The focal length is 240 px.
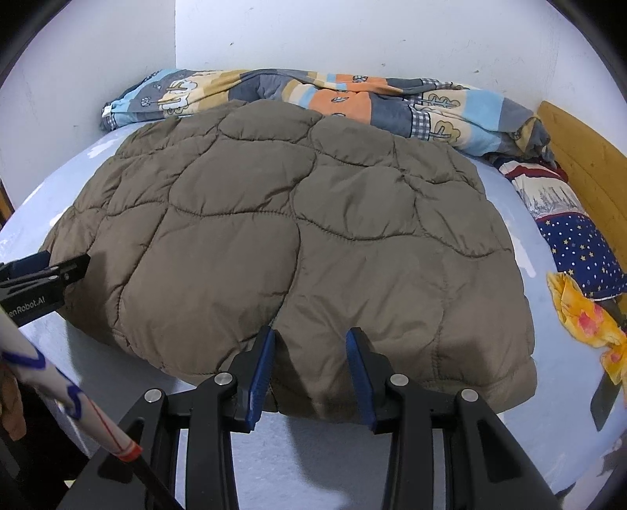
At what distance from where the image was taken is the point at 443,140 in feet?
1.79

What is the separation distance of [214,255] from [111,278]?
0.259ft

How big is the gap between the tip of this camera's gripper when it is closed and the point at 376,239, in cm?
7.1

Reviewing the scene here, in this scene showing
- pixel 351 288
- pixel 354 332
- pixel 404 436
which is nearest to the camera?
pixel 404 436

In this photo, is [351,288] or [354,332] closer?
[354,332]

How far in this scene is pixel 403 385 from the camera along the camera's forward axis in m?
0.07

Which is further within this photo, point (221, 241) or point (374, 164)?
point (374, 164)

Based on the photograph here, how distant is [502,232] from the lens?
0.18 metres

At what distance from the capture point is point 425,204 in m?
0.17

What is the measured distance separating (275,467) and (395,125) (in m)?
0.72

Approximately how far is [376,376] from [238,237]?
10.4 cm

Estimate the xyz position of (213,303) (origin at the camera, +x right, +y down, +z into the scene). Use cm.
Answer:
(-5.0, 1.7, 11.7)

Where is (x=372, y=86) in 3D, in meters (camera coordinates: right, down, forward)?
(0.195, -0.574, 0.570)

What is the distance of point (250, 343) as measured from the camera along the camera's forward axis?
11.6 cm

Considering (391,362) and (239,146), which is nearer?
(391,362)

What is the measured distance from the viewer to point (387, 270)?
137 millimetres

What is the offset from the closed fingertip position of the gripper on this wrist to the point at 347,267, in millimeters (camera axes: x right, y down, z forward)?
(20, -39, 6)

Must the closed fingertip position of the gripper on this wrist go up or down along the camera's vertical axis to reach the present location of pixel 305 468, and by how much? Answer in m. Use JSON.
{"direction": "down", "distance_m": 0.111}

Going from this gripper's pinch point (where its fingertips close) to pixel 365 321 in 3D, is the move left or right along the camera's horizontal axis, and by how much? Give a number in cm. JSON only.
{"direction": "right", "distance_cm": 2.8}

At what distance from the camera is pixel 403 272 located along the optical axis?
0.14 metres

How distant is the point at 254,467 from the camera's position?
0.13 m

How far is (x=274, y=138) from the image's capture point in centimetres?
19.7

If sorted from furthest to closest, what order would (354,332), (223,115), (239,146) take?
(223,115) > (239,146) > (354,332)

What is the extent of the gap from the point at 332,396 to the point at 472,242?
6.14 inches

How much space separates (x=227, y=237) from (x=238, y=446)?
0.15 metres

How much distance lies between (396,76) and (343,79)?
41.2 centimetres

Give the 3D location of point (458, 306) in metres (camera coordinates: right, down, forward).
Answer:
(0.096, 0.022, 0.133)
